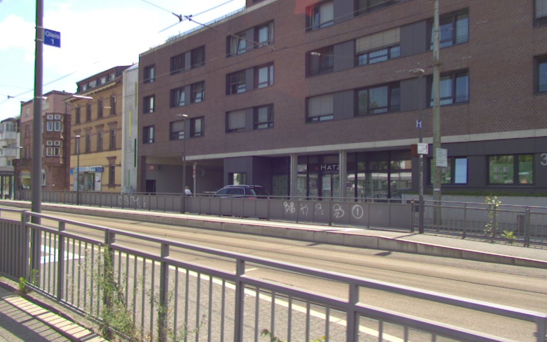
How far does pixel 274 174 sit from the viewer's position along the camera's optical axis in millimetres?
31480

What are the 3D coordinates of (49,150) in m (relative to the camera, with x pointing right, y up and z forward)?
(-31.18, 2.78, 55.62)

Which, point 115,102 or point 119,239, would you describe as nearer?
point 119,239

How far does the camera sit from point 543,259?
8587mm

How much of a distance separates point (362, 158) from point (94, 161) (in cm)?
3340

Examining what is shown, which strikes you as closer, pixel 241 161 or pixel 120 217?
pixel 120 217

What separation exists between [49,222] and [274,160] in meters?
17.1

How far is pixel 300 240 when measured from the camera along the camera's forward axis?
12.4 m

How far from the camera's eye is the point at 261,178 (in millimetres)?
31030

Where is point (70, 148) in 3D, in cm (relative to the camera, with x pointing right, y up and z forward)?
(-2910, 309, 5738)

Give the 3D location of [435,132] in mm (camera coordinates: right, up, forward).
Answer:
(6970, 1611, 18589)

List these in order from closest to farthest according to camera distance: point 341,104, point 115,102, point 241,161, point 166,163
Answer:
1. point 341,104
2. point 241,161
3. point 166,163
4. point 115,102

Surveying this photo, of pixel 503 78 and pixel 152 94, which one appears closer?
pixel 503 78

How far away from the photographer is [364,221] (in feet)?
44.9

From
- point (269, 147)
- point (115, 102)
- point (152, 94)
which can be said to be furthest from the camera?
point (115, 102)

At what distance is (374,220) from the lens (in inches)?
528

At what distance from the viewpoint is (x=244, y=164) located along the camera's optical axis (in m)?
30.9

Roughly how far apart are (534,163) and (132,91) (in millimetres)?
35478

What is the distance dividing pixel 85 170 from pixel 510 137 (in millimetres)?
43966

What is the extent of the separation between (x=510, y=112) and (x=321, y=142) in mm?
10205

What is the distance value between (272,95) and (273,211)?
14.5 metres

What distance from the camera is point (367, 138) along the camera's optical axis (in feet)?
79.7

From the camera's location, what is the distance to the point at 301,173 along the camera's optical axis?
97.7 feet
